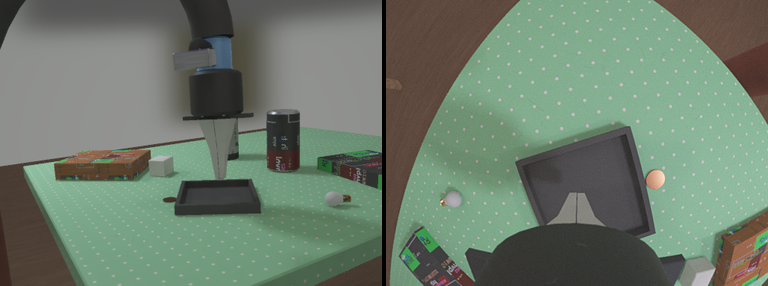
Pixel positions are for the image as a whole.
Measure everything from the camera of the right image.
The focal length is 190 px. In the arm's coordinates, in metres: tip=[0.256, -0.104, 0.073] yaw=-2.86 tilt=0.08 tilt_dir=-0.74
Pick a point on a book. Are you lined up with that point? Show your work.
Book: at (431, 262)
Going straight down, the gripper lands at: (578, 186)
Gap right in the image ≈ -0.236 m
Gap up in the image ≈ -0.156 m
Image right, in the arm's axes = (cos(yaw), sin(yaw)) = (cos(-2.86), sin(-2.86)) = (-0.961, -0.278)
Image up, in the arm's axes = (-sin(yaw), cos(yaw)) = (0.278, -0.961)
Move = gap right × image right + gap up × image up = -0.236 × (-0.961, -0.278) + (-0.156) × (0.278, -0.961) = (0.183, 0.216) m
Target = tip + move = (0.256, -0.104) + (0.183, 0.216) = (0.439, 0.112) m
Distance to move = √(0.183² + 0.216²) = 0.283 m
Lined up (within 0.02 m)? 0.283 ≥ 0.02, so no
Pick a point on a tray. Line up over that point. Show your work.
Tray: at (593, 176)
Going straight down, the gripper lands at: (578, 186)
Gap right in the image ≈ 0.016 m
Gap up in the image ≈ 0.012 m
Image right, in the arm's axes = (cos(yaw), sin(yaw)) = (cos(-2.86), sin(-2.86)) = (-0.961, -0.278)
Image up, in the arm's axes = (-sin(yaw), cos(yaw)) = (0.278, -0.961)
Move = gap right × image right + gap up × image up = 0.016 × (-0.961, -0.278) + 0.012 × (0.278, -0.961) = (-0.012, -0.016) m
Target = tip + move = (0.256, -0.104) + (-0.012, -0.016) = (0.244, -0.120) m
Distance to move = √((-0.012)² + (-0.016)²) = 0.02000 m
Lined up to begin with (within 0.02 m)? 0.02000 ≥ 0.02, so no
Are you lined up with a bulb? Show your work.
Bulb: at (451, 199)
Going straight down, the gripper lands at: (578, 186)
Gap right in the image ≈ -0.158 m
Gap up in the image ≈ -0.028 m
Image right, in the arm's axes = (cos(yaw), sin(yaw)) = (cos(-2.86), sin(-2.86)) = (-0.961, -0.278)
Image up, in the arm's axes = (-sin(yaw), cos(yaw)) = (0.278, -0.961)
Move = gap right × image right + gap up × image up = -0.158 × (-0.961, -0.278) + (-0.028) × (0.278, -0.961) = (0.144, 0.071) m
Target = tip + move = (0.256, -0.104) + (0.144, 0.071) = (0.400, -0.033) m
Distance to move = √(0.144² + 0.071²) = 0.161 m
Lined up (within 0.02 m)? 0.161 ≥ 0.02, so no
